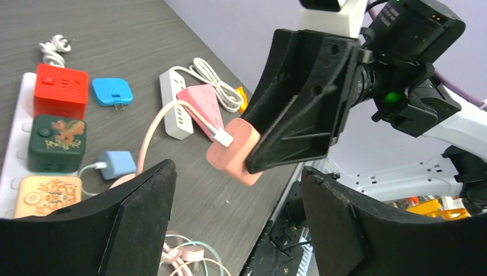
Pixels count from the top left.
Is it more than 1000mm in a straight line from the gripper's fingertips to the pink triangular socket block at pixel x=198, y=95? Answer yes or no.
no

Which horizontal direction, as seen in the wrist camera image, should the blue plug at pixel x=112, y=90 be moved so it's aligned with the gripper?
right

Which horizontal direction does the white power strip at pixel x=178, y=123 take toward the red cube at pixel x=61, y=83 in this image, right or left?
left

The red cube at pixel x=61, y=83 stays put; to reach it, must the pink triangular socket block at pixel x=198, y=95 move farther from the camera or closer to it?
closer

